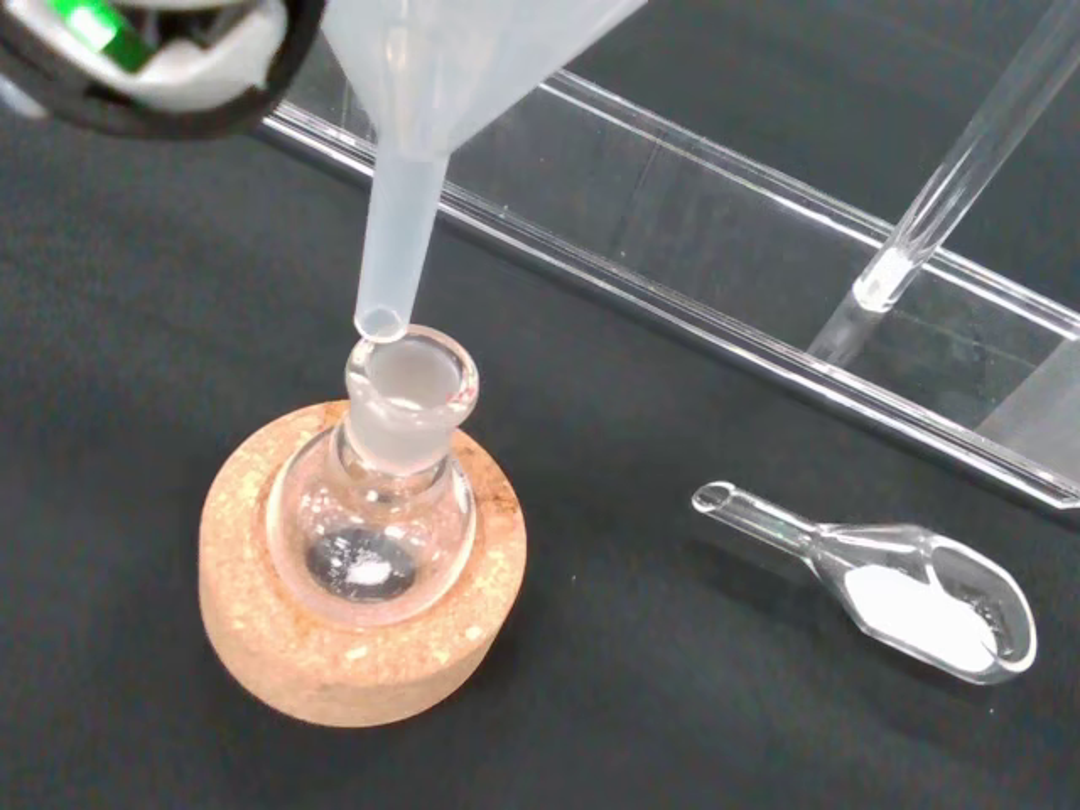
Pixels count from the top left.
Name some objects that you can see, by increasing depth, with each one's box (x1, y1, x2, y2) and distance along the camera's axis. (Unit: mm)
cork ring stand: [199, 402, 526, 727], 231 mm
clear glass flask: [267, 326, 478, 628], 234 mm
white powder: [346, 555, 393, 586], 240 mm
clear glass tube: [852, 0, 1080, 312], 303 mm
glass weighing scoop: [692, 483, 1036, 685], 307 mm
white powder: [844, 565, 997, 673], 307 mm

